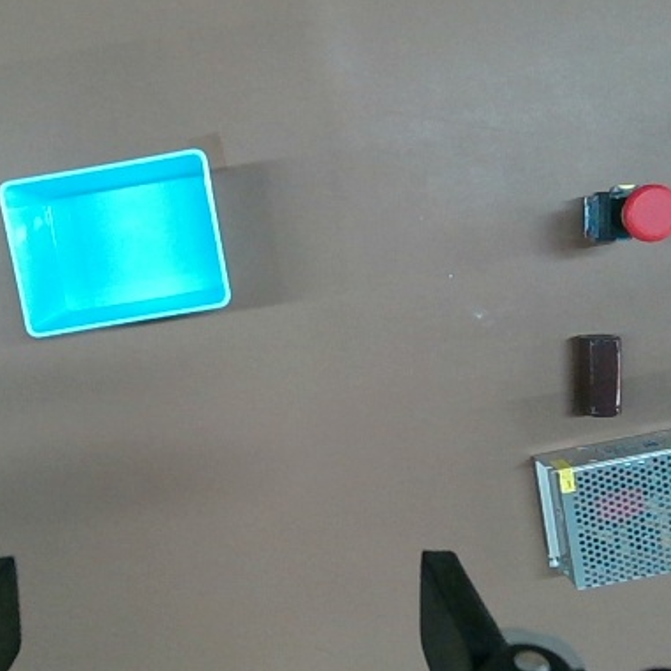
Query: Looking at the image, does the red button sit to the right of the end effector?
Result: Yes.
Query: How much approach distance remains between the fingertips and the red button (inches)?
Result: 12 inches.
Query: How far above or below the gripper's pointing line is the red button in the wrist camera image (inches)?
Result: 4 inches up.
